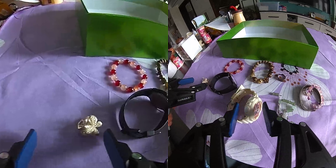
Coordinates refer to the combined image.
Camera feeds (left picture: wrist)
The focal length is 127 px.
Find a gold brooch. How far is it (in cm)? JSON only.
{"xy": [89, 125], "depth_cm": 12.4}
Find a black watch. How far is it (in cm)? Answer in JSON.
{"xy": [145, 110], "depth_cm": 14.0}
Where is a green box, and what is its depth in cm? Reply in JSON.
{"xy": [141, 37], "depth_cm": 14.5}
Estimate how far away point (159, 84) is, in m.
0.16
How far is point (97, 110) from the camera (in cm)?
14.4
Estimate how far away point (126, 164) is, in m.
0.07
